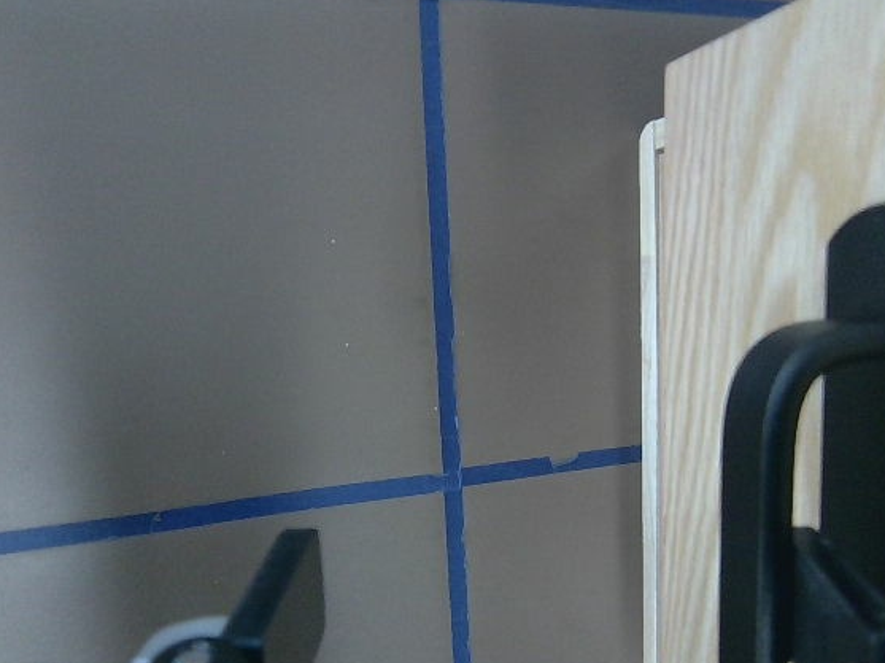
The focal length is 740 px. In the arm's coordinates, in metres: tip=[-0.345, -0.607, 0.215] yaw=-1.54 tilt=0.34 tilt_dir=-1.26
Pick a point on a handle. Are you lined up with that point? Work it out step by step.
Handle: at (763, 512)
Going straight down, the gripper lands at: (380, 400)
Gap right in the picture ≈ 0.030 m
Gap up in the picture ≈ 0.013 m (as if seen from straight overhead; perspective puts the point's pixel below the landing spot)
Picture right, in the arm's axes = (cos(yaw), sin(yaw)) = (cos(-1.54), sin(-1.54)) = (0.031, -1.000)
Picture up, in the arm's axes = (-sin(yaw), cos(yaw)) = (1.000, 0.031)
Move = gap right × picture right + gap up × picture up = 0.030 × (0.031, -1.000) + 0.013 × (1.000, 0.031) = (0.014, -0.030) m
Target = tip + move = (-0.345, -0.607) + (0.014, -0.030) = (-0.331, -0.637) m
Distance to move = √(0.014² + (-0.030)²) = 0.033 m
Lined up (within 0.02 m)? 0.033 ≥ 0.02, so no
